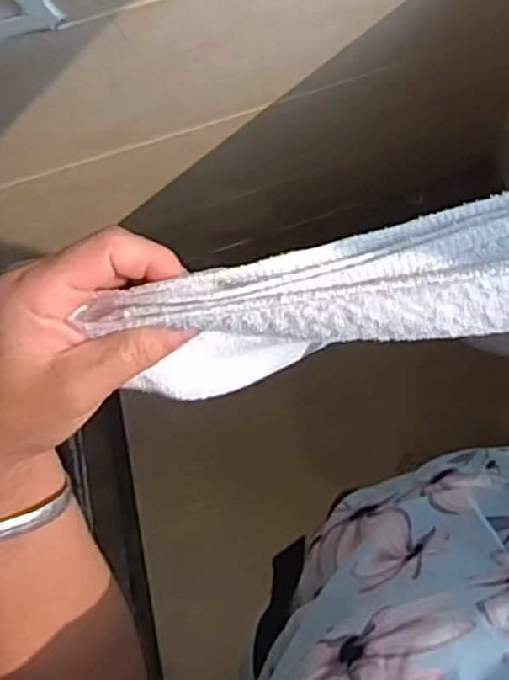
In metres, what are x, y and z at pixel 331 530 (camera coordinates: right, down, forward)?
(0.065, 0.135, 0.536)

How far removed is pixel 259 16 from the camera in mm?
834

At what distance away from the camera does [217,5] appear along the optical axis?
0.788 m

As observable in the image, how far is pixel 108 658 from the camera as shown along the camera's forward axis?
0.421m

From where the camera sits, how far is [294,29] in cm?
88.6

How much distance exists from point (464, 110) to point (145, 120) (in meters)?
0.757

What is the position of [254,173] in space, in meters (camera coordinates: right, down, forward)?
(0.003, -0.411, 1.510)

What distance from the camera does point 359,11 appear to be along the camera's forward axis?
0.846 metres

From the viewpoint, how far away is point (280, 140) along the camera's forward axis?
1.471m

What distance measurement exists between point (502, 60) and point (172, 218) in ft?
2.766

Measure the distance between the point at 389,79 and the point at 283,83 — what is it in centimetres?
46.4

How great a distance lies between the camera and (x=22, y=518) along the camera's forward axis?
36.2 cm

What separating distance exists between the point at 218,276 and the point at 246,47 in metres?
0.738

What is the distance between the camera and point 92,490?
197.7cm

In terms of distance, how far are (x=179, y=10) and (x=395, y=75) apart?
0.743m

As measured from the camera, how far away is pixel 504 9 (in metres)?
1.158

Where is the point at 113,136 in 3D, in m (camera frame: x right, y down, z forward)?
(-0.245, -0.373, 1.144)

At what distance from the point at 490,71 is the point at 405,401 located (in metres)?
0.826
